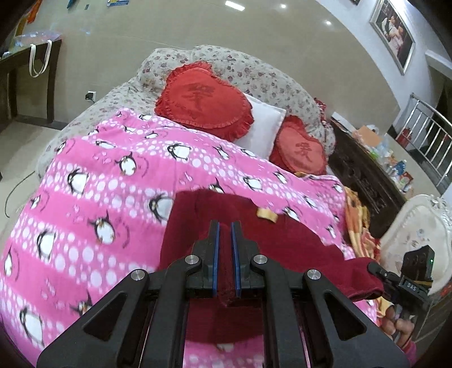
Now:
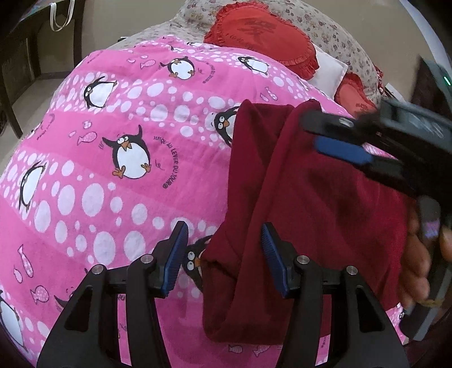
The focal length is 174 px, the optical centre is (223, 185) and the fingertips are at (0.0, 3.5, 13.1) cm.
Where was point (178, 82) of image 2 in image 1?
[126, 178]
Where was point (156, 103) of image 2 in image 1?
[114, 194]
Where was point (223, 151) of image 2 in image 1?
[155, 224]
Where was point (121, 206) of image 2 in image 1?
[102, 258]
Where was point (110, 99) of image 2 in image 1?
[86, 188]
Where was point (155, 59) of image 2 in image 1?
[111, 156]
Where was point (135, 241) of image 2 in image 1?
[111, 275]
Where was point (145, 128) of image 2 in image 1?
[110, 213]
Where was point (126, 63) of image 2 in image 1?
[93, 159]
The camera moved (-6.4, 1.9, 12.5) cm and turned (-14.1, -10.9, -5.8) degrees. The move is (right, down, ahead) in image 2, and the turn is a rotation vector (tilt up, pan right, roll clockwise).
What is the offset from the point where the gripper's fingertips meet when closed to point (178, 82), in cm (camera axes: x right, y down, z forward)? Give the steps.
Match in image 1: (126, 178)
Lens distortion: too large to triangulate
Depth by eye ≈ 17.2 cm
Right of the camera ≈ -5.3 cm
Down from the camera ≈ -12.0 cm
Offset = (right, down, depth) - fingertips = (-5.3, -12.0, 17.2) - (0.0, 3.5, 13.1) = (-5.3, -15.5, 4.1) cm
Between the fingers? no
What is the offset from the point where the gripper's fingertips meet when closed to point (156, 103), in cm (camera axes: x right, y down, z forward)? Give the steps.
Match in image 1: (114, 194)
Lens distortion: too large to triangulate
Depth by eye ≈ 16.1 cm
Right of the camera ≈ -7.2 cm
Down from the camera ≈ -8.7 cm
Offset = (right, down, depth) - fingertips = (-7.2, -8.7, 16.1) - (0.0, 3.5, 13.1) = (-7.2, -12.2, 3.0) cm
Between the fingers? no
